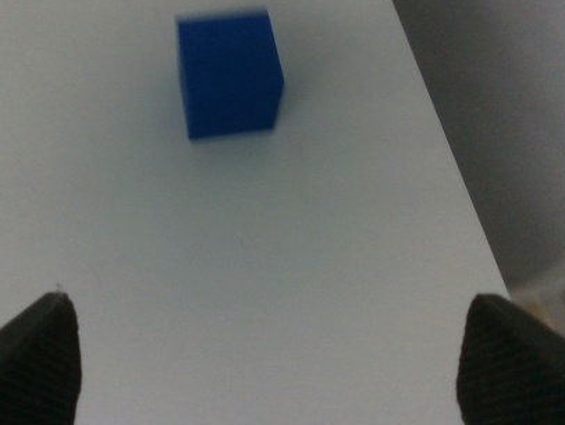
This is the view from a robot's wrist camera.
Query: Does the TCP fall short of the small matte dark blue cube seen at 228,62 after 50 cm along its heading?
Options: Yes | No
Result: No
